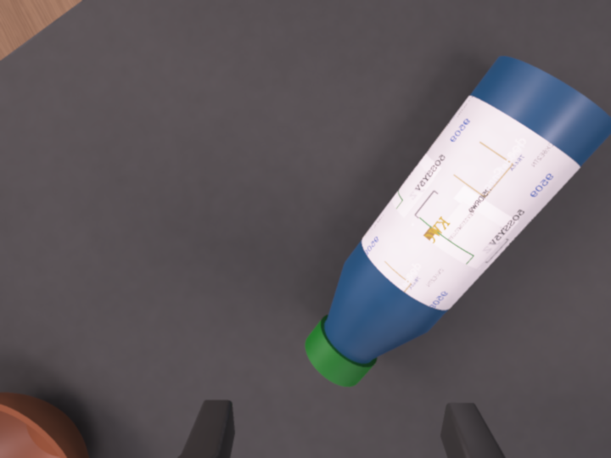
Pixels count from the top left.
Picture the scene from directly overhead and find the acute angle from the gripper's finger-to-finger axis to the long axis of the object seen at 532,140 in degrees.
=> 58
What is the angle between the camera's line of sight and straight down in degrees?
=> 22
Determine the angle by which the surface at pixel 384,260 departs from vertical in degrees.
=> 55
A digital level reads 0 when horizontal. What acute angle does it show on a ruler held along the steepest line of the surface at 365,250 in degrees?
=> 64
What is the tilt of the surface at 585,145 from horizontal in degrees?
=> 40
